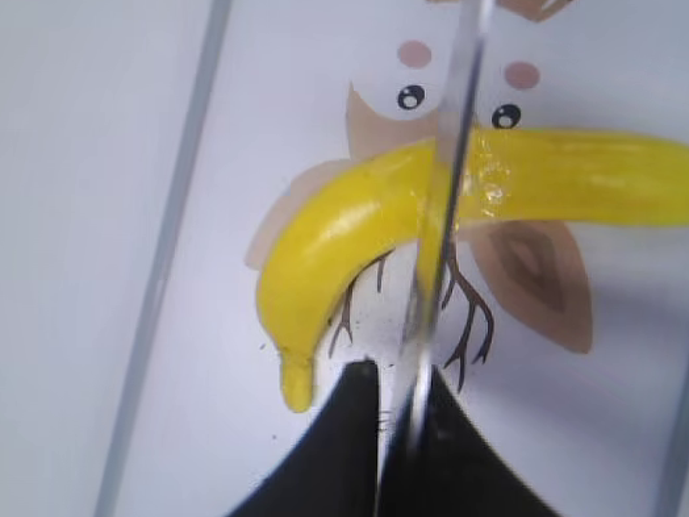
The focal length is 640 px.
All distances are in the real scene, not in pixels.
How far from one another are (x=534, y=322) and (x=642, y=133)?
0.084 metres

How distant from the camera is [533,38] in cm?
24.8

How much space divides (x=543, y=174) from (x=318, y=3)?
11.8cm

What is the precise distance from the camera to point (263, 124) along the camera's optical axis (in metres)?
0.267

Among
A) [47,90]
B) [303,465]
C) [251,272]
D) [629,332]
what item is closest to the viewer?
[303,465]

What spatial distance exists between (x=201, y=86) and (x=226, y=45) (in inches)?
0.78

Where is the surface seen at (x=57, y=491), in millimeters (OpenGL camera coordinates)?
(-123, -100, -289)

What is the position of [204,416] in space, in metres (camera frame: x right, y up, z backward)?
(-0.057, -0.065, -0.272)

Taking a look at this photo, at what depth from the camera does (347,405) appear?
0.324ft

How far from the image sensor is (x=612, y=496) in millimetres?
243

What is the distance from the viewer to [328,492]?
77 mm

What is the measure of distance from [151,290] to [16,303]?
0.212ft

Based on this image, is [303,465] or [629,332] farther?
[629,332]

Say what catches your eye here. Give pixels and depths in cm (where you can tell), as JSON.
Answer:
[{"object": "banana", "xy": [585, 180], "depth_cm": 21.3}, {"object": "blade", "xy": [460, 116]}]

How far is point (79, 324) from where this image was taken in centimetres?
28.7

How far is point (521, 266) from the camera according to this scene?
24.8 centimetres

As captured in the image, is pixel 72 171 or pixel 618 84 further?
pixel 72 171

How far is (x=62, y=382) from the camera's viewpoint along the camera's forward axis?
28.9 centimetres
